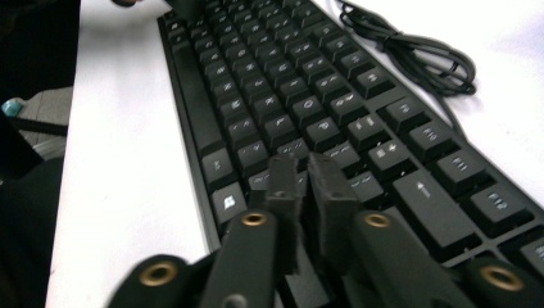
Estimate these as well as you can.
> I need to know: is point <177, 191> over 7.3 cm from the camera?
yes
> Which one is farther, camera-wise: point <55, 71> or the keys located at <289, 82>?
point <55, 71>
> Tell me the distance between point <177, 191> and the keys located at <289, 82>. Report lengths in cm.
9.3 cm
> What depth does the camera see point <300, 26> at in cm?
20.6 cm
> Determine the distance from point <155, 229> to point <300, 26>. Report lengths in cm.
16.9 cm
